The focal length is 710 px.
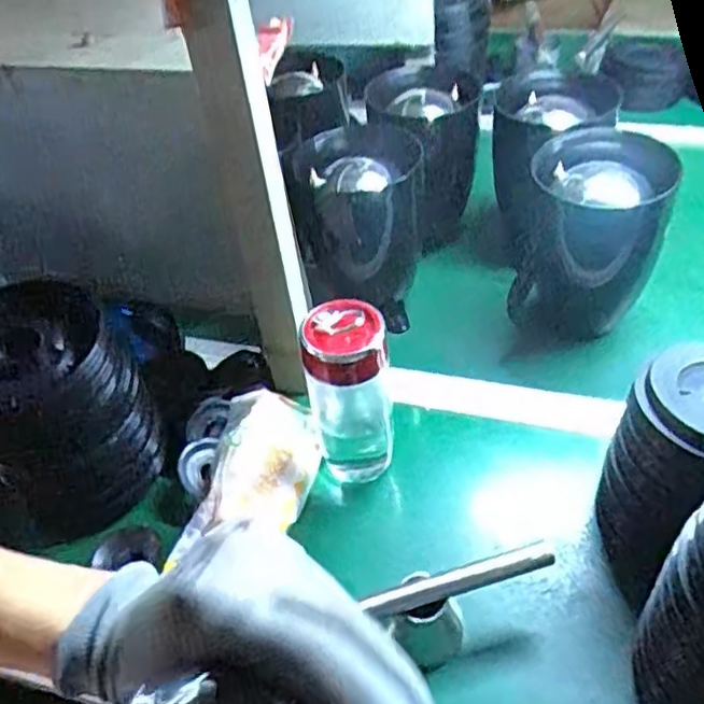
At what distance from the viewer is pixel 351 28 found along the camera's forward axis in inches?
41.55

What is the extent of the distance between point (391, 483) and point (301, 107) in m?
0.444

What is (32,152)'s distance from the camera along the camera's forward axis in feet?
2.510

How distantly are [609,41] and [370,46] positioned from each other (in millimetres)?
430

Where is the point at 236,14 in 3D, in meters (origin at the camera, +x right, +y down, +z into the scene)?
(-0.081, -0.236, 0.499)

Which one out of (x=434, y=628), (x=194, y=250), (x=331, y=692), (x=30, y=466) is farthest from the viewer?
(x=194, y=250)

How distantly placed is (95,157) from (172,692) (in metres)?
0.541

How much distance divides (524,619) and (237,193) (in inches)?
18.03

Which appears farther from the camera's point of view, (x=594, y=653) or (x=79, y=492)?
(x=79, y=492)

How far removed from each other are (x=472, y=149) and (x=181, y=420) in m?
0.459

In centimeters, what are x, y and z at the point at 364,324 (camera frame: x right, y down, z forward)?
(0.9, -2.1, 54.1)

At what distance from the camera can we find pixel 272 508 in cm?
59.3

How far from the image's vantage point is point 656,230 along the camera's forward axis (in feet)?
2.279

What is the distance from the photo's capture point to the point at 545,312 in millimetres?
760

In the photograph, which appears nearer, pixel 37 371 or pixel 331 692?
pixel 331 692

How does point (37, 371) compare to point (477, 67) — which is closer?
point (37, 371)

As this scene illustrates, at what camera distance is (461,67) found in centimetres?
120.8

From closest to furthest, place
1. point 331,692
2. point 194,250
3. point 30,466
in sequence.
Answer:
point 331,692 < point 30,466 < point 194,250

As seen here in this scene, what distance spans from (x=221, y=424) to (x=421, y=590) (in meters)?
0.266

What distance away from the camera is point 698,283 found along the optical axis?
2.656 feet

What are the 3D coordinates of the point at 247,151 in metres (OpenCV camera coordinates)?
(-0.093, -0.177, 0.630)

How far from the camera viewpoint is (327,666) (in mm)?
257

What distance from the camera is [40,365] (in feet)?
1.838
